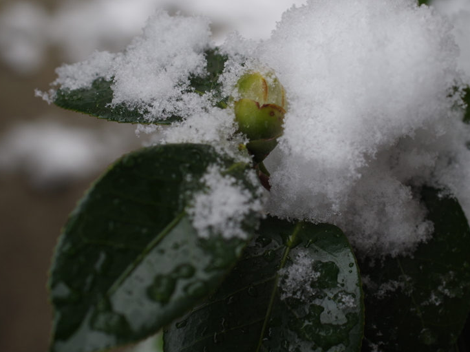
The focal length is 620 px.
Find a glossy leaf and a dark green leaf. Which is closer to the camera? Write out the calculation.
Glossy leaf: at (139, 249), depth ≈ 14.2 cm
Dark green leaf: at (133, 114), depth ≈ 17.1 cm
Compare the depths: 14.2 < 17.1
Closer: glossy leaf
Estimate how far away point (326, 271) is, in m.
0.17
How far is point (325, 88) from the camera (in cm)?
17.2
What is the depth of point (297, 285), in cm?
16.9
